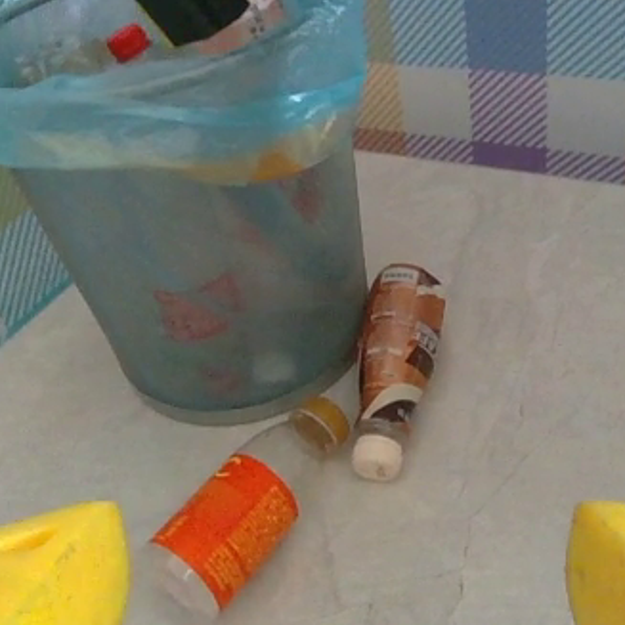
What's the approach distance from the fingertips to the bin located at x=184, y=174?
Looks like 32.1 cm.
Where does the bin sit laterally compared with the fingertips?
Roughly 8.5 cm to the left for the bin.
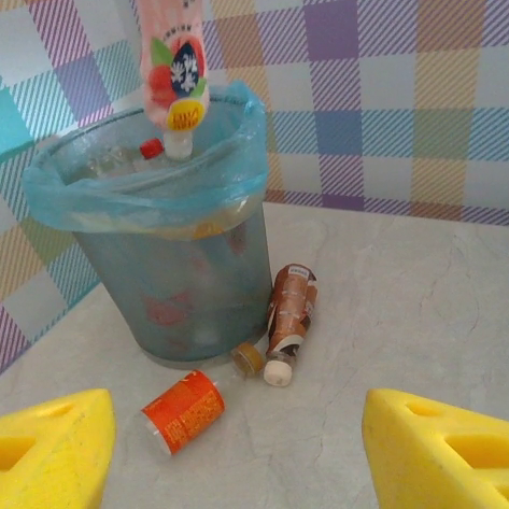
What's the approach distance from the fingertips to the pink-labelled bottle located at x=172, y=57?
Looks like 33.4 cm.
Where does the pink-labelled bottle located at x=172, y=57 sit laterally compared with the fingertips?
Roughly 5.4 cm to the left for the pink-labelled bottle located at x=172, y=57.
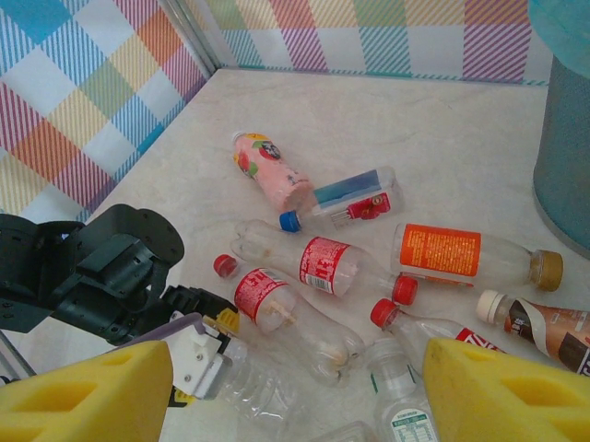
What's the approach distance from the fingertips to the bottle located at x=435, y=253?
Looks like 25.0 cm.
Where does the bottle located at x=435, y=253 sit laterally compared with the fingertips?
Roughly 14.6 cm to the right for the bottle located at x=435, y=253.
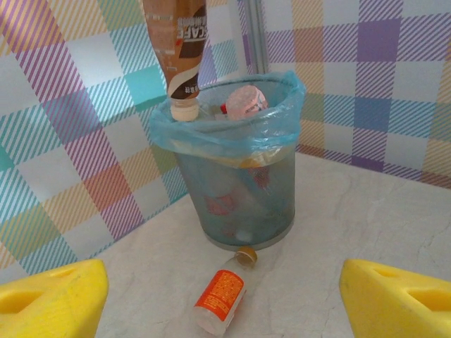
What's the approach distance from the fingertips to the bottle located at x=213, y=311?
Looks like 19.5 cm.
Where does the bottle located at x=213, y=311 sit laterally compared with the fingertips?
Roughly 1.1 cm to the left for the bottle located at x=213, y=311.
